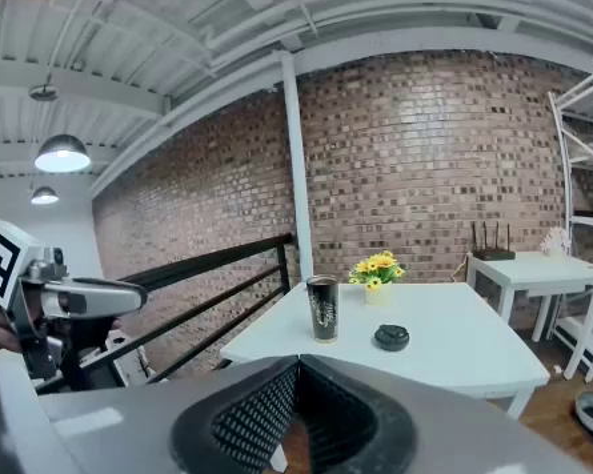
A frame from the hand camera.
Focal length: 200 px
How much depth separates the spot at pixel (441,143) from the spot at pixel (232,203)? About 744 millimetres
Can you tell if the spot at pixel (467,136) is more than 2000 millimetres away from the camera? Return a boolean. False
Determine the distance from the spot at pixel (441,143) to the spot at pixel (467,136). About 199 millimetres
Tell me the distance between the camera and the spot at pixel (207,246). About 2115 millimetres
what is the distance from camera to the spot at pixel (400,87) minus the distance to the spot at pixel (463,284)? About 532 millimetres
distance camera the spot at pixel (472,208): About 1119 millimetres
